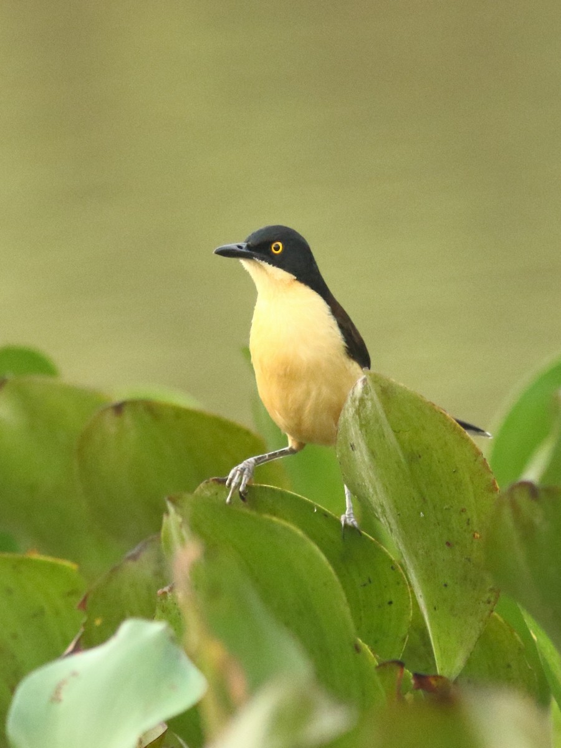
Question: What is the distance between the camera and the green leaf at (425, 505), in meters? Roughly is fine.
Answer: around 0.87 meters

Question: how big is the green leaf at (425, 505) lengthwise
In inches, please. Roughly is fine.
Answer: around 5 inches

